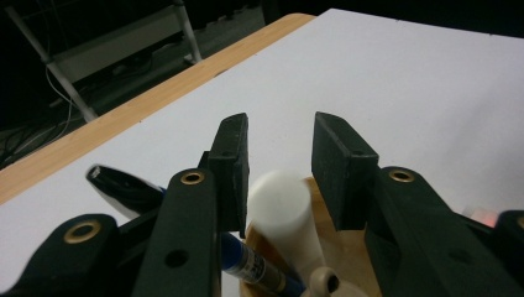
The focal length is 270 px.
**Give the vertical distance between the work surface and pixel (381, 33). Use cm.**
0.0 centimetres.

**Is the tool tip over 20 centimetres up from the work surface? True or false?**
False.

